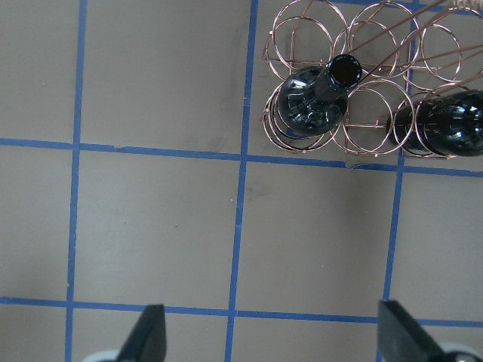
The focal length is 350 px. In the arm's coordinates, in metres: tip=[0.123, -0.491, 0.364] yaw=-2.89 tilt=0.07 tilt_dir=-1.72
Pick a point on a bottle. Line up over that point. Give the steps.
Bottle: pixel (312, 96)
Going straight down, the gripper lands at: (245, 213)
Error right in the picture ~ 0.059 m
Error up in the picture ~ 0.133 m
Picture right, in the arm's axes = (cos(yaw), sin(yaw)) = (cos(-2.89), sin(-2.89)) = (-0.969, -0.249)
Picture up, in the arm's axes = (-sin(yaw), cos(yaw)) = (0.249, -0.969)
Move = error right * picture right + error up * picture up = 0.059 * (-0.969, -0.249) + 0.133 * (0.249, -0.969) = (-0.024, -0.144) m
New position = tip + move = (0.123, -0.491) + (-0.024, -0.144) = (0.099, -0.635) m
Distance to move = sqrt((-0.024)**2 + (-0.144)**2) = 0.146 m
Lined up to begin with (within 0.02 m)? 0.146 >= 0.02, so no
